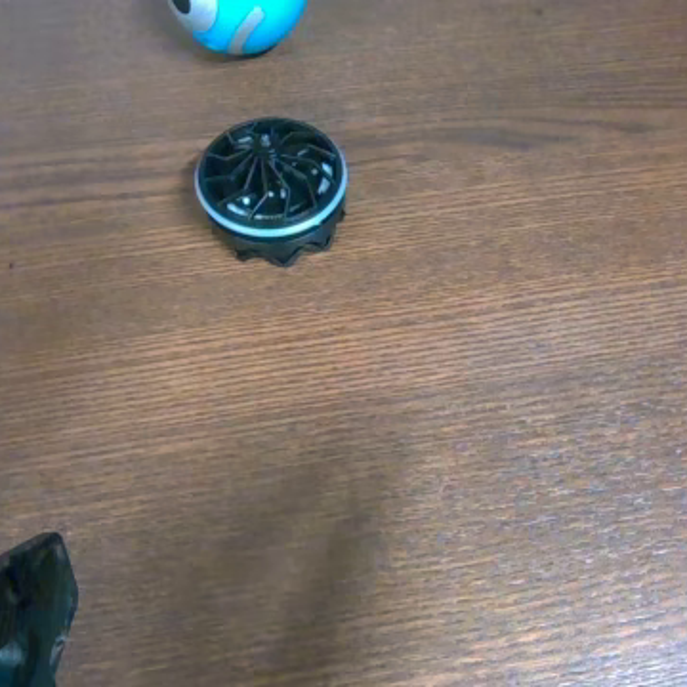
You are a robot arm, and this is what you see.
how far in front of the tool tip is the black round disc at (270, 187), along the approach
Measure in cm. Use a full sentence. To be level with the black round disc at (270, 187), the gripper must still advance 14 cm.
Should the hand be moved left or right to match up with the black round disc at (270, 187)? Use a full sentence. For alignment with the black round disc at (270, 187), the direction of travel is left.
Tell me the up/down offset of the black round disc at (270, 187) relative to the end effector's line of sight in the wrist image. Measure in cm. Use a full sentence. The up/down move of the end effector in its own frame that lines it up with the black round disc at (270, 187) is 3 cm up.
